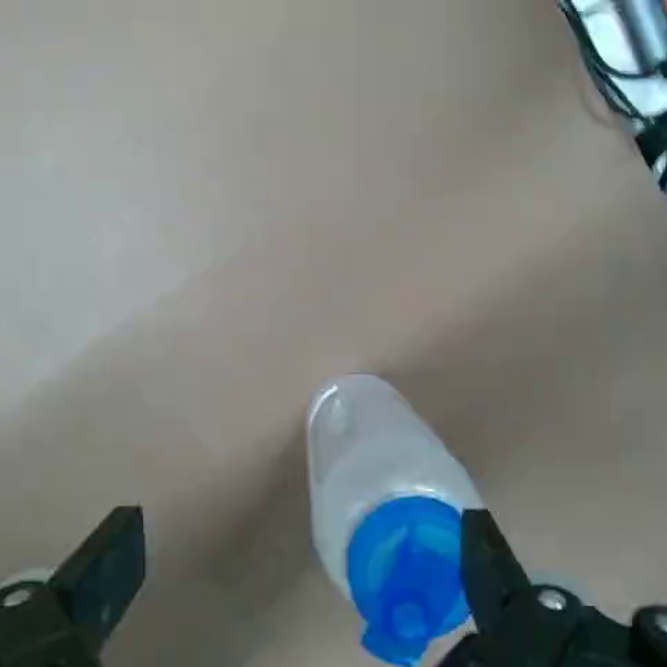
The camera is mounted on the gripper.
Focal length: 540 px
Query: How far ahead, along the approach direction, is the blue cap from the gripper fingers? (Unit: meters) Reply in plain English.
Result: The forward distance from the fingertips along the tool axis to the blue cap is 0.065 m.
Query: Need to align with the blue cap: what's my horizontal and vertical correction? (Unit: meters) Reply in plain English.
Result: To center the blue cap on the tool axis, the gripper moves 0.037 m right and 0.045 m down.
